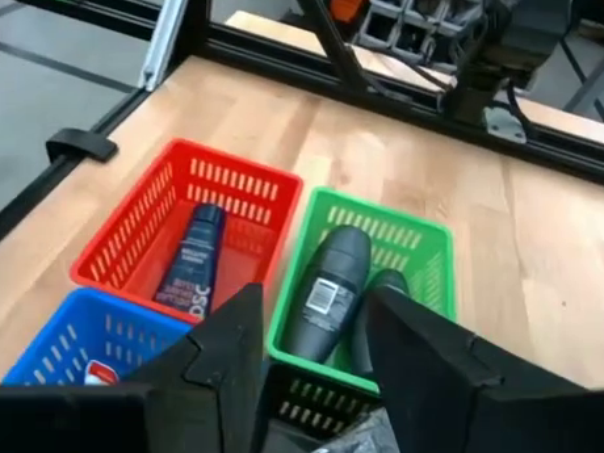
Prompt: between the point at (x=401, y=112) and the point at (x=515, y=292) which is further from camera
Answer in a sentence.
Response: It's the point at (x=401, y=112).

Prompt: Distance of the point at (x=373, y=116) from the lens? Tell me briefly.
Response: Depth: 21.5 inches.

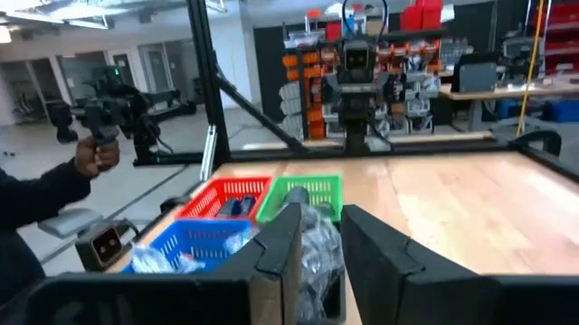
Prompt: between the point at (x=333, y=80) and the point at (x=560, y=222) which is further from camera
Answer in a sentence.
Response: It's the point at (x=333, y=80).

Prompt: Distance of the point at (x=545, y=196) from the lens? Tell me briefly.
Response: Depth: 18.8 inches.

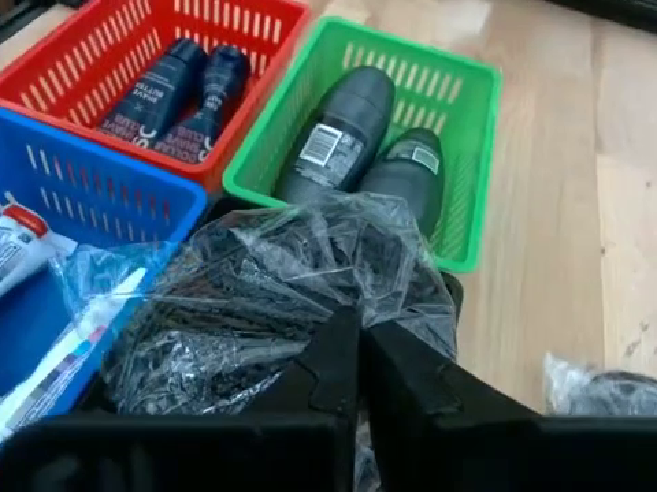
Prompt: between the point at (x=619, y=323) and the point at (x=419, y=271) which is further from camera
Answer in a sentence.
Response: It's the point at (x=619, y=323).

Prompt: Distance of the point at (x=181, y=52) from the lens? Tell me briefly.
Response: Depth: 10.5 inches.

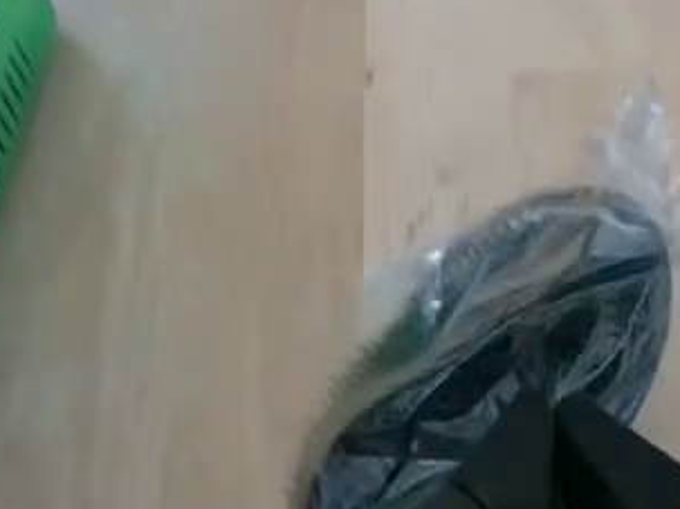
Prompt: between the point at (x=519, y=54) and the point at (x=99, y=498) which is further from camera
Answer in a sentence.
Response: It's the point at (x=519, y=54).

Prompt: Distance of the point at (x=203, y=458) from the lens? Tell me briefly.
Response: Depth: 7.0 inches.

